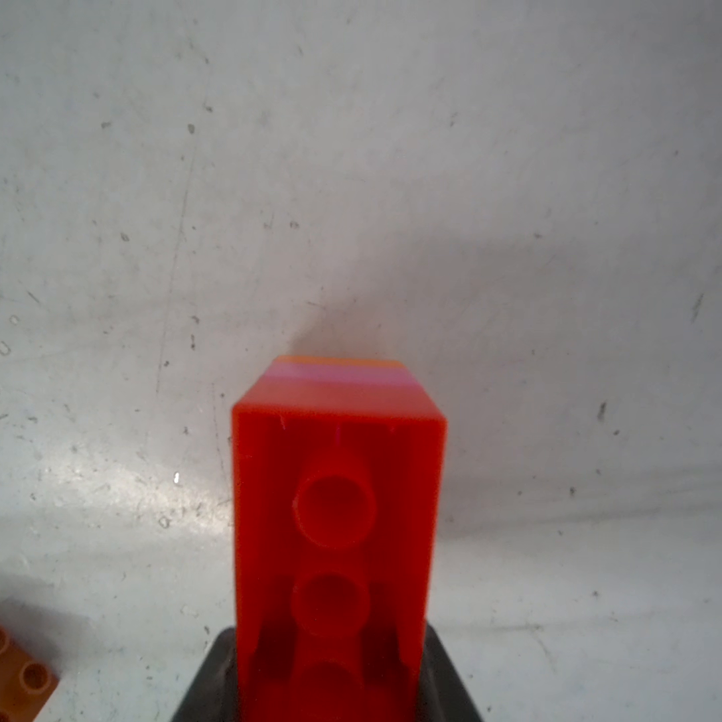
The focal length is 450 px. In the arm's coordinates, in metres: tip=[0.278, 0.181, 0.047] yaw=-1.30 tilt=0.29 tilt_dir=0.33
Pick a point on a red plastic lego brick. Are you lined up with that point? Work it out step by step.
Red plastic lego brick: at (340, 715)
Going straight down, the gripper lands at: (329, 652)
Gap right in the picture ≈ 0.002 m
Gap up in the picture ≈ 0.005 m, after correcting for the viewing angle (in raw pixels, the point is below the landing spot)
Picture right, in the arm's axes = (cos(yaw), sin(yaw)) = (cos(-1.30), sin(-1.30)) = (0.267, -0.964)
Picture up, in the arm's axes = (-sin(yaw), cos(yaw)) = (0.964, 0.267)
Move = gap right · picture right + gap up · picture up = 0.002 · (0.267, -0.964) + 0.005 · (0.964, 0.267) = (0.005, -0.001) m
New position = tip + move = (0.278, 0.181) + (0.005, -0.001) = (0.283, 0.180) m
Distance to move = √(0.005² + (-0.001)²) = 0.005 m
Lined up (within 0.02 m)? 0.005 < 0.02, so yes
